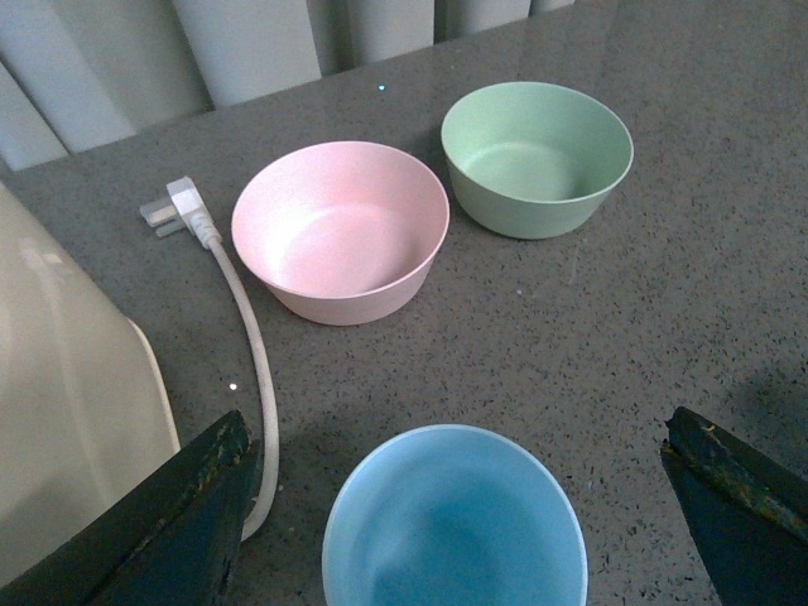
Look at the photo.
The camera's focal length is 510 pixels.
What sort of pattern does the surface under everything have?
Fine speckles on dark grey
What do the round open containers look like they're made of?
Smooth plastic
How much lateral travel brings the tool tip in line with the white plug at [177, 207]?
left: 149 mm
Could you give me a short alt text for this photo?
Pink, green and blue bowls sit on a dark surface beside a white cable with a plug.
